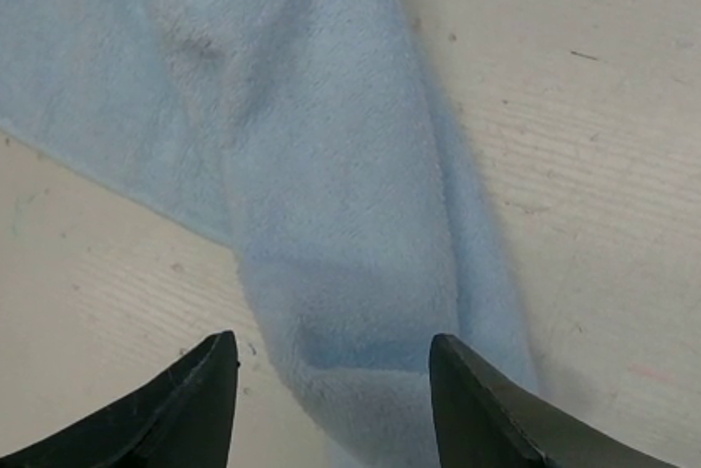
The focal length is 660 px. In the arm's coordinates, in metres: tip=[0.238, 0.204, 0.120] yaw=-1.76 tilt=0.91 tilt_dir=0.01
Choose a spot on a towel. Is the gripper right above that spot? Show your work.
Towel: pixel (182, 27)
Where the gripper would land: (384, 328)
Offset right in the image ≈ -0.069 m
Offset up in the image ≈ 0.103 m
Image right, in the arm's axes = (cos(yaw), sin(yaw)) = (cos(-1.76), sin(-1.76)) = (-0.188, -0.982)
Image up, in the arm's axes = (-sin(yaw), cos(yaw)) = (0.982, -0.188)
Move = offset right * image right + offset up * image up = -0.069 * (-0.188, -0.982) + 0.103 * (0.982, -0.188) = (0.114, 0.048) m
Goal = tip + move = (0.238, 0.204) + (0.114, 0.048) = (0.352, 0.252) m
Distance to move = sqrt(0.114^2 + 0.048^2) = 0.124 m
Lined up (within 0.02 m)? 0.124 >= 0.02, so no
